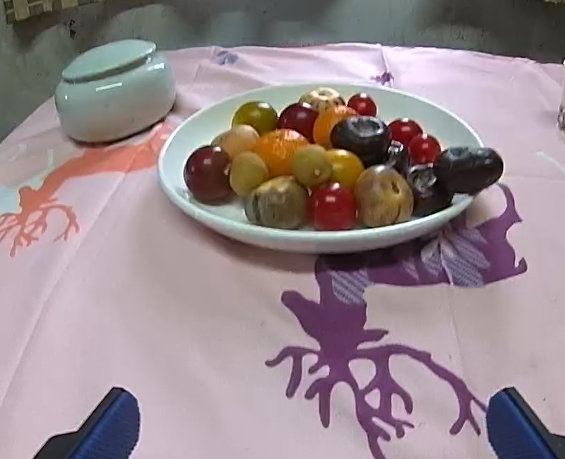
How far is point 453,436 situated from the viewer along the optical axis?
17.0 centimetres

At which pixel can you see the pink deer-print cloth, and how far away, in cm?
(186, 313), 23.9 cm

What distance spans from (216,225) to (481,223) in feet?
0.61

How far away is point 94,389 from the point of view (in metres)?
0.20

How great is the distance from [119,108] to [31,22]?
3.045ft

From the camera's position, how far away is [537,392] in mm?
181

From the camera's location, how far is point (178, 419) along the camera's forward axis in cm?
18.9

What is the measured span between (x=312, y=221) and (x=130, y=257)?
12.4 cm

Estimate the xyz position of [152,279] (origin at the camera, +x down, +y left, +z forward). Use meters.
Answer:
(0.031, 0.082, 0.261)

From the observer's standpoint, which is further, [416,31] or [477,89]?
[416,31]

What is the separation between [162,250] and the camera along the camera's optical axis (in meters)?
0.28

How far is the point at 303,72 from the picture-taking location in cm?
52.1

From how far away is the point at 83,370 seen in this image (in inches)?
8.27

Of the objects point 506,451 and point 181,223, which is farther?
point 181,223

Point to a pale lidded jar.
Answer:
(116,92)

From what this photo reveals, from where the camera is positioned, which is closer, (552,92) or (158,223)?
(158,223)

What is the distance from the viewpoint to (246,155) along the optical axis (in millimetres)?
284

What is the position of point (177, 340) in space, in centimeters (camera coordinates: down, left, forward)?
(6.0, 5.8, 22.5)

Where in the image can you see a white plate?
(199,201)

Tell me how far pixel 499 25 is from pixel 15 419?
3.976 ft
